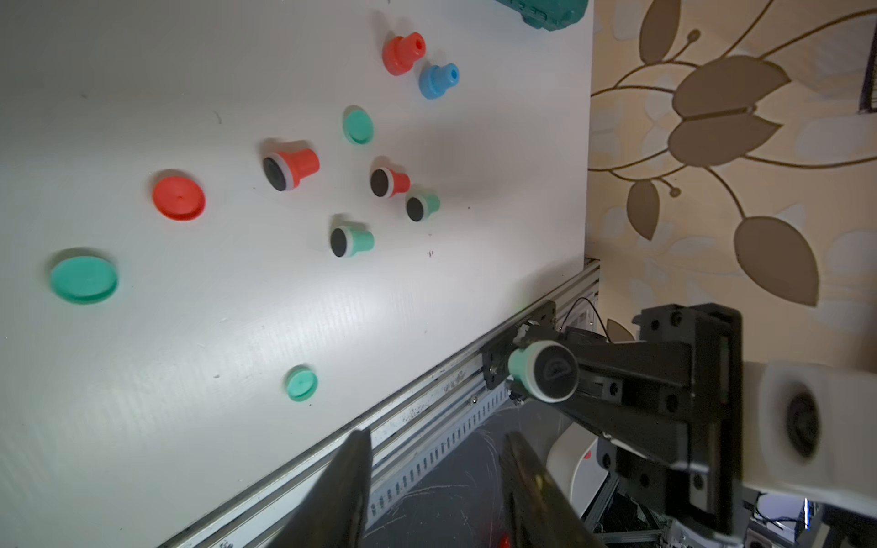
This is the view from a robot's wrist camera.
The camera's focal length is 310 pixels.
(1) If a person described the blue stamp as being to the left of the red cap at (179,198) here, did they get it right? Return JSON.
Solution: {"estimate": "no"}
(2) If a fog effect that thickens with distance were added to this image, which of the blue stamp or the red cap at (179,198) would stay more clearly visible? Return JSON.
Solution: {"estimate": "the red cap"}
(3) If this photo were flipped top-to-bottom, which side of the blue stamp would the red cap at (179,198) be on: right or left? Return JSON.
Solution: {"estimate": "left"}
